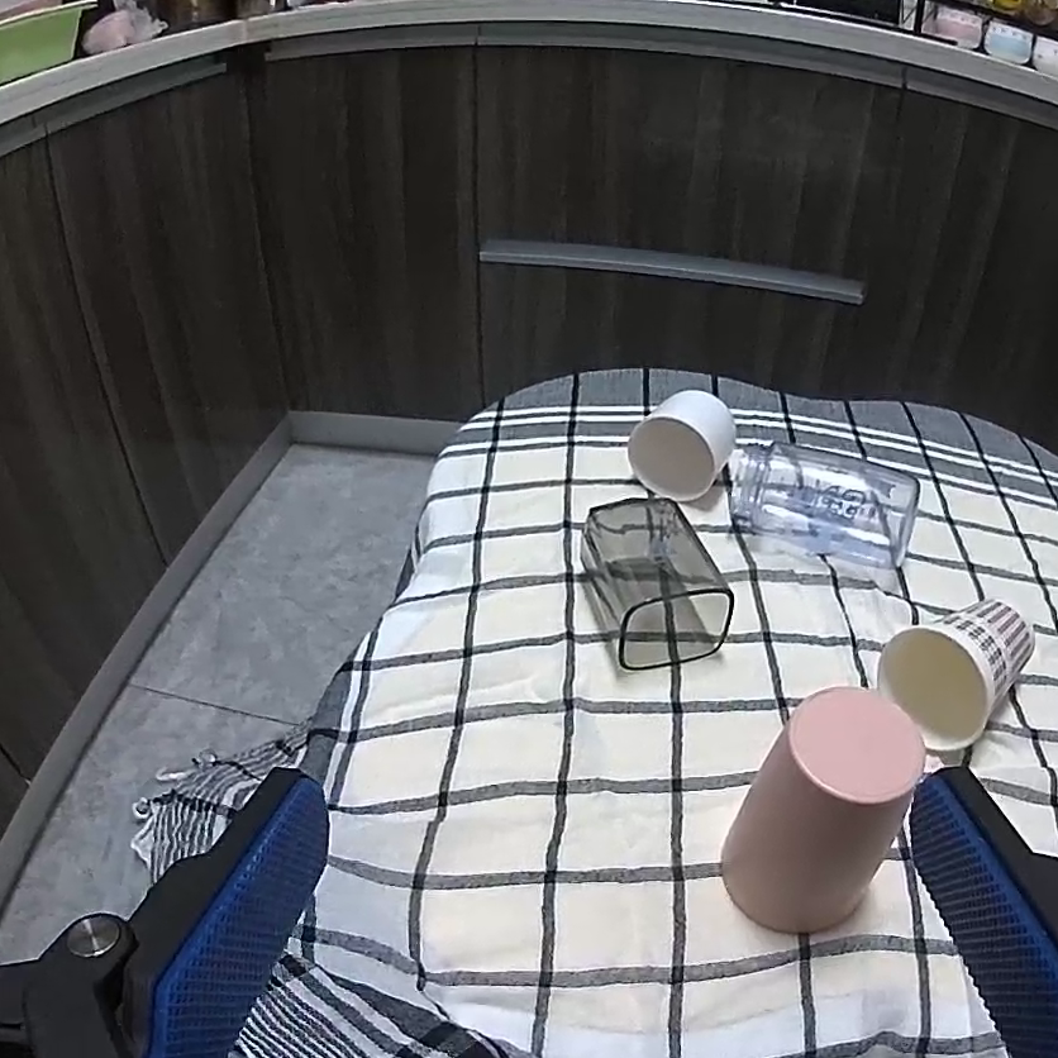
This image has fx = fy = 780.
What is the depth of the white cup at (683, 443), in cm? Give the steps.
Actual size: about 6.9 cm
Edges: (639, 421), (725, 464)
Size in the image = sqrt((725 - 639)^2 + (464 - 421)^2) = 96 px
Distance from the camera = focal length * actual size / size in the image = 780 * 6.9 / 96 = 56.1 cm
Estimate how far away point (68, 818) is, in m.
0.80
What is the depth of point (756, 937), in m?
0.33
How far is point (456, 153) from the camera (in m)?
1.02
